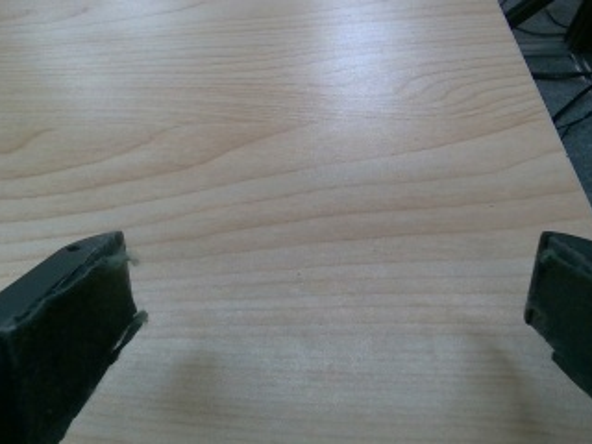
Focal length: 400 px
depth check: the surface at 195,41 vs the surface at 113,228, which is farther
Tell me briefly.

Probably the surface at 195,41.

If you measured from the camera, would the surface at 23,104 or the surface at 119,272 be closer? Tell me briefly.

Pretty sure it's the surface at 119,272.

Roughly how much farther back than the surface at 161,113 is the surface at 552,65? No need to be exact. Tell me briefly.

1197 millimeters more distance.

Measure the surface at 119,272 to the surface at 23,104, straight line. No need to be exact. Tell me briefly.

Around 140 millimeters, point to point.

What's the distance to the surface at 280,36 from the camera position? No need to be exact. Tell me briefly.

Depth: 192 millimeters.

